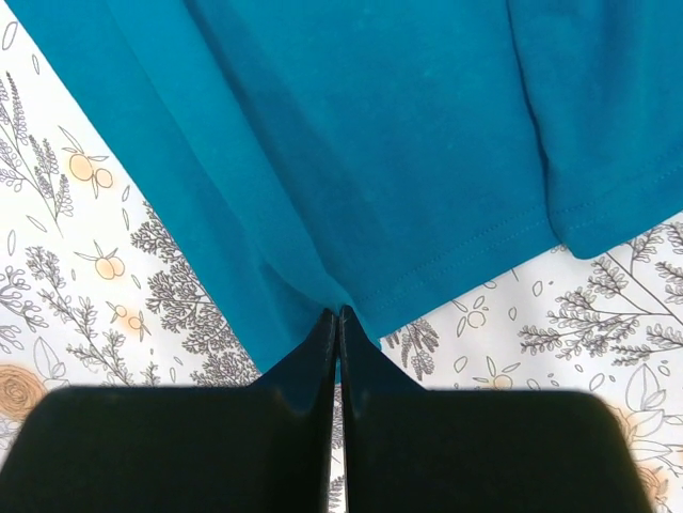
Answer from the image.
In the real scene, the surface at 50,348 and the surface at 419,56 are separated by 22.9 cm, point to point.
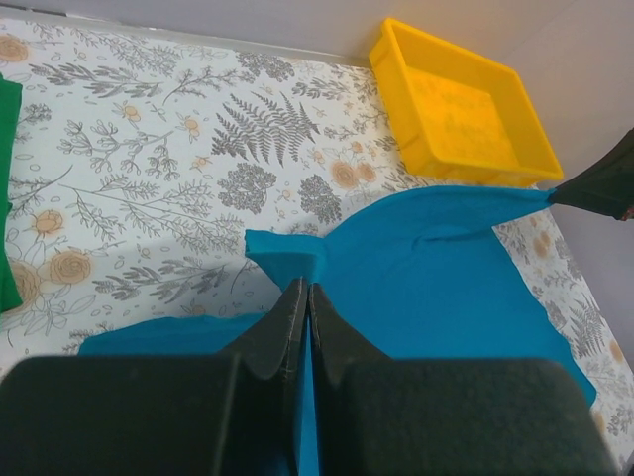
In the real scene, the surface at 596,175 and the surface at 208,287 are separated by 49.6 cm, point to point.
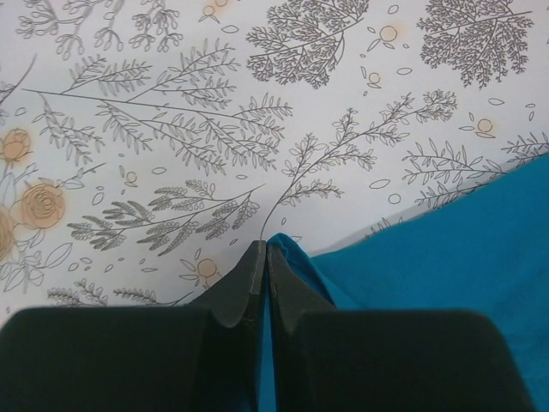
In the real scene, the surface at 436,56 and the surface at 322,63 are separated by 6.2 cm, point to point.
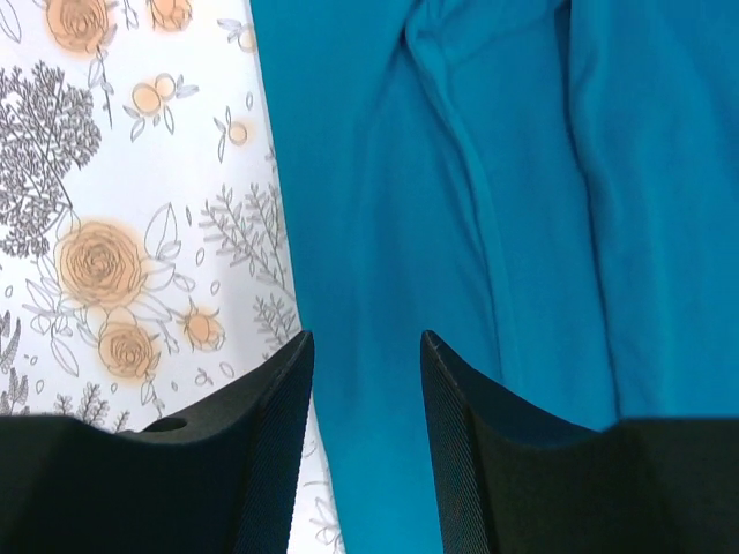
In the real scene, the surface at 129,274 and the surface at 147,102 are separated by 7.6 cm, point to point.
